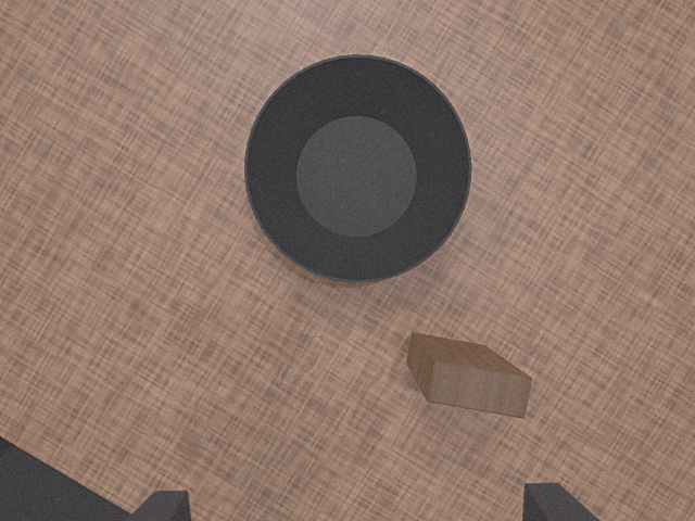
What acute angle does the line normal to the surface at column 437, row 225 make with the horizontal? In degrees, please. About 35°
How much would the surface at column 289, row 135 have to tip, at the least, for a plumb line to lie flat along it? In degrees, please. About 41°
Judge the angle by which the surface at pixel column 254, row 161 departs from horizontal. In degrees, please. About 61°
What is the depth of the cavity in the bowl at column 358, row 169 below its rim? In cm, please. About 3.0 cm
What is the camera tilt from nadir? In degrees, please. About 2°
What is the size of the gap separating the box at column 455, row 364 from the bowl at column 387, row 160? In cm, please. About 3.7 cm
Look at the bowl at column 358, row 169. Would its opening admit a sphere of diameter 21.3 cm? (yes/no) No
